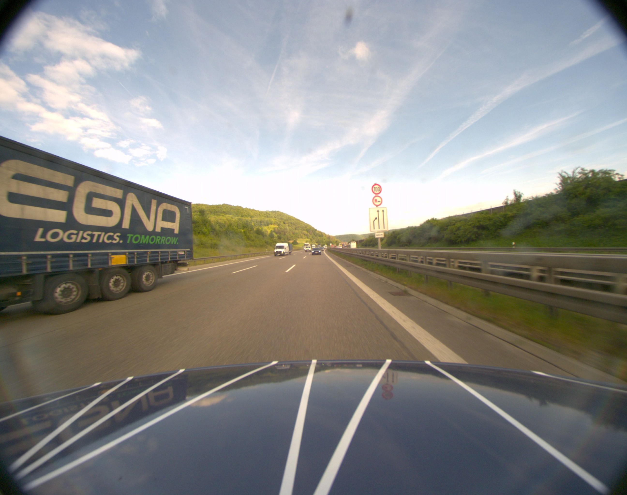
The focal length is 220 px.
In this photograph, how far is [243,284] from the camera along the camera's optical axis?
410 inches

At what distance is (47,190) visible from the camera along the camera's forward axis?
5.28 m

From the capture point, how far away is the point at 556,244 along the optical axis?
23577 millimetres

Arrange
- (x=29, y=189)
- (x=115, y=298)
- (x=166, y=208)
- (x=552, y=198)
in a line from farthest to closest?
(x=552, y=198)
(x=166, y=208)
(x=115, y=298)
(x=29, y=189)

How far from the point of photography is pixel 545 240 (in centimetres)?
2511

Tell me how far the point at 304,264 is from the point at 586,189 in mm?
33515

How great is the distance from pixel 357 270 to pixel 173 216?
1066 cm

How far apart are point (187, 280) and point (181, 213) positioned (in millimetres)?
3795

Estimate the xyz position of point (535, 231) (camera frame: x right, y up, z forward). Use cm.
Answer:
(2687, 226, 2677)

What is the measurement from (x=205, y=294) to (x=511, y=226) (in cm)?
3770

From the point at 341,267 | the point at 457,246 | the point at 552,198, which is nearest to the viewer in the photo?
the point at 341,267

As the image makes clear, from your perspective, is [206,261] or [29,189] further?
[206,261]

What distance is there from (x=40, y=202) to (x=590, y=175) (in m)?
43.0

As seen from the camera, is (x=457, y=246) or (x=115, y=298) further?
(x=457, y=246)

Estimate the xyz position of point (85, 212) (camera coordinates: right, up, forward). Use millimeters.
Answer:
(-6420, 1049, 6155)

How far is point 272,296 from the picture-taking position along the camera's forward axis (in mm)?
7594

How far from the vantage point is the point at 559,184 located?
27677 mm

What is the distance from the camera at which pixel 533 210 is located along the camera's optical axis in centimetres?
2764

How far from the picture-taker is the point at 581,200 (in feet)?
76.5

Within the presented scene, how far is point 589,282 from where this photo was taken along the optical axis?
2.81m

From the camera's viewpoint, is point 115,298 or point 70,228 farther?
point 115,298

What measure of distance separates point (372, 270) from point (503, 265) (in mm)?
7918

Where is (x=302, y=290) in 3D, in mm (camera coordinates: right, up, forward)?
(-461, -1565, 8600)
